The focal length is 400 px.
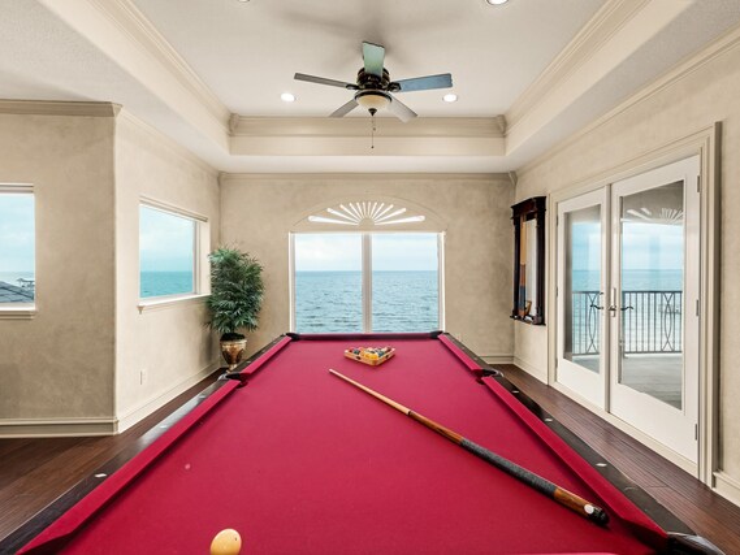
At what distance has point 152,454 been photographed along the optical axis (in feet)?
3.86

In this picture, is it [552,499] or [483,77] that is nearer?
[552,499]

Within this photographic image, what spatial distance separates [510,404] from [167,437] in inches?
47.6

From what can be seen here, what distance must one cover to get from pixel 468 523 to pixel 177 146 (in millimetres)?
4199

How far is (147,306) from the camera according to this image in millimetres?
3509

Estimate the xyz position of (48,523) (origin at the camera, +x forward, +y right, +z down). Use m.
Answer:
(0.86, -0.68, 0.52)

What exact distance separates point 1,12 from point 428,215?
4.03 metres

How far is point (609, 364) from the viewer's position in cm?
319

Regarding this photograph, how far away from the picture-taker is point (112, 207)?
3119 millimetres

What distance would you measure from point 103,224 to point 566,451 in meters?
3.41

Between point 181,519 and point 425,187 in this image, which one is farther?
point 425,187

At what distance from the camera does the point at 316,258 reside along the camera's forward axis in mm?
5466

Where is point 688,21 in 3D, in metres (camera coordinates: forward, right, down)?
(1.95, 1.62, -1.30)

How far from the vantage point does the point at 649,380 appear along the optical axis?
286 centimetres

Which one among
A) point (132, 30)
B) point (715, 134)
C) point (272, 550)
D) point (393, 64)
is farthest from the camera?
point (393, 64)

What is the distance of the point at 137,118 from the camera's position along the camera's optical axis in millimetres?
3343

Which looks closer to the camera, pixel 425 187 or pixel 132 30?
pixel 132 30

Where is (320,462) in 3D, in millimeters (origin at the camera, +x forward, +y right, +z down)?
(1153, -141, 534)

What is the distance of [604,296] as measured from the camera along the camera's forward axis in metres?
3.28

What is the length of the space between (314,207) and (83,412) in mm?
3123

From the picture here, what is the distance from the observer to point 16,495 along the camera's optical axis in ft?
7.57

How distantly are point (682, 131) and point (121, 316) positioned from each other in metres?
4.16

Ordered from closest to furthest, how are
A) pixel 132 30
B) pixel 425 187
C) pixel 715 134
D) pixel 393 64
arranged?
pixel 715 134, pixel 132 30, pixel 393 64, pixel 425 187
